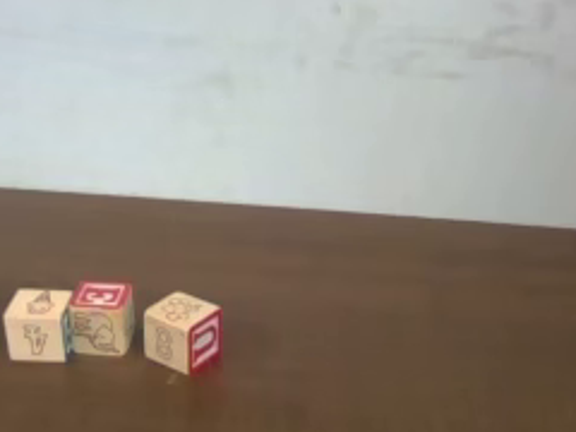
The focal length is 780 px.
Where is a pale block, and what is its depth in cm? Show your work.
Position in the image: (37, 320)
Edge pixels: (38, 289), (38, 361)
Size in pixels = 361 - 289 = 72 px
Real size ≈ 3.9 cm
Distance from the camera = focal length * real size / size in pixels = 780 * 3.9 / 72 = 42.2 cm
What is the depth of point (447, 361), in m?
0.452
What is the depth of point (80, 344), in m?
0.433
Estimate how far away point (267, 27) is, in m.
0.562
